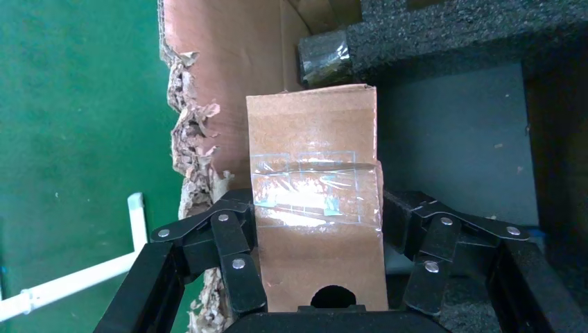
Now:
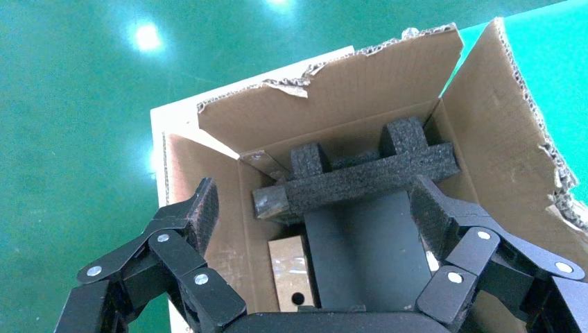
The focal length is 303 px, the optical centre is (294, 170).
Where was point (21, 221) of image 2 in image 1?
[34, 83]
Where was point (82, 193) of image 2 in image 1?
[92, 50]
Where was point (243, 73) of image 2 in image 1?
out of view
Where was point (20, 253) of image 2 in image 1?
[39, 119]
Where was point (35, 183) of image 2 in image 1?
[40, 37]
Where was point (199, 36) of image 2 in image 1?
out of view
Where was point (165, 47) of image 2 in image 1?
out of view
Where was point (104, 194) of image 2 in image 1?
[116, 51]
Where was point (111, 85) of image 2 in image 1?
out of view
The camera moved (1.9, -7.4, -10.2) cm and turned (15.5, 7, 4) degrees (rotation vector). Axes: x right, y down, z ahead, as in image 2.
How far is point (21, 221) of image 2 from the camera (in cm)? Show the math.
In image 1: (34, 83)
Lens distortion: small
Corrected for the turn = (34, 83) rotated by (-15.5, -7, -4) degrees = (-30, 183)
Disparity in x = -30 − 21 = -51 px
Pixels from centre = -30 − 294 = -324 px
Depth = (focal length × move right − pixels from centre × move ahead) ÷ disparity = (303 × 1.9 − (-324) × (-10.2)) ÷ (-51) = (575.7 − 3304.8) ÷ (-51) = -2729.1 ÷ (-51) = 53.5 cm
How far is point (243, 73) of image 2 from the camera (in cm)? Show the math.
In image 1: out of view, so can't triangulate
Depth by eye ≈ 47.8 cm
